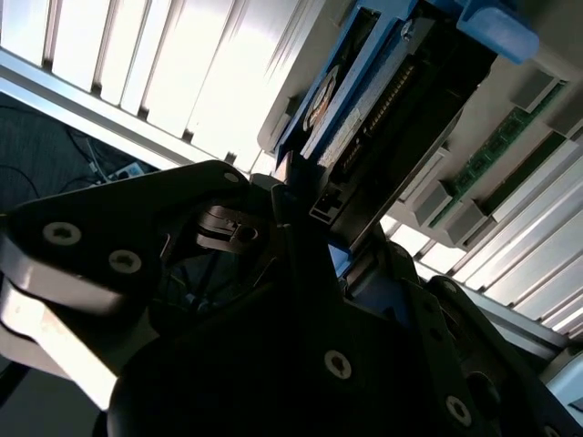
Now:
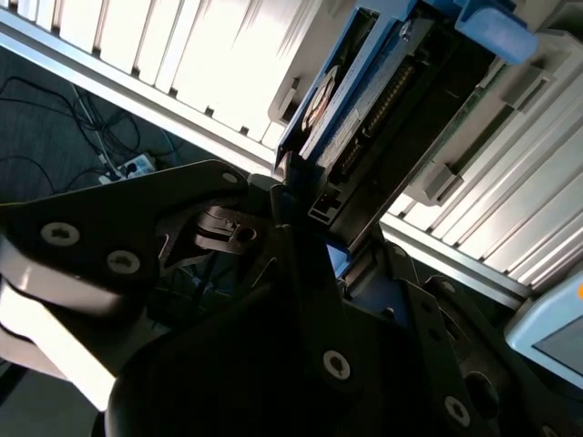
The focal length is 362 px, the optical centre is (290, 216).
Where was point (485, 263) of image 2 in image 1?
[515, 310]
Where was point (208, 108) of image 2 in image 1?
[186, 132]
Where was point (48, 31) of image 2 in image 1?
out of view
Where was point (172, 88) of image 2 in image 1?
[141, 108]
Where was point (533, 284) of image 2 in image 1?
[570, 333]
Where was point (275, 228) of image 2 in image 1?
on the gripper
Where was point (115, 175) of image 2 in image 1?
[106, 184]
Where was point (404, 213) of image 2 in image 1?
[421, 254]
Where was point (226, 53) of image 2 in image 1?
[206, 67]
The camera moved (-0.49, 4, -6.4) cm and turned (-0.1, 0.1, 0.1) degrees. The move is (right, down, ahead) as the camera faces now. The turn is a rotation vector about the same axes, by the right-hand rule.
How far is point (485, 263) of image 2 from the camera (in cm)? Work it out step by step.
Match in image 1: (515, 310)
Lens distortion: small
Corrected for the turn = (515, 310) rotated by (0.1, -0.1, -0.1) degrees = (514, 309)
Shift in y = 309 - 263 = 46 px
Pixels from centre = 309 - 216 = 93 px
Depth = (focal length * move down - pixels from centre * move ahead) / shift = (362 * 4 - 93 * (-6.4)) / 46 = (1448 - (-595.2)) / 46 = 2043.2 / 46 = 44.4 cm
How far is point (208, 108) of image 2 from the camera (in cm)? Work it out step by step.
Match in image 1: (186, 132)
Lens distortion: small
Corrected for the turn = (186, 132) rotated by (0.1, -0.1, -0.1) degrees = (185, 131)
Shift in x = 185 - 208 = -23 px
Pixels from centre = 185 - 290 = -105 px
Depth = (focal length * move right - pixels from centre * move ahead) / shift = (362 * (-0.49) - (-105) * (-6.4)) / (-23) = (-177.38 - 672) / (-23) = -849.38 / (-23) = 36.9 cm
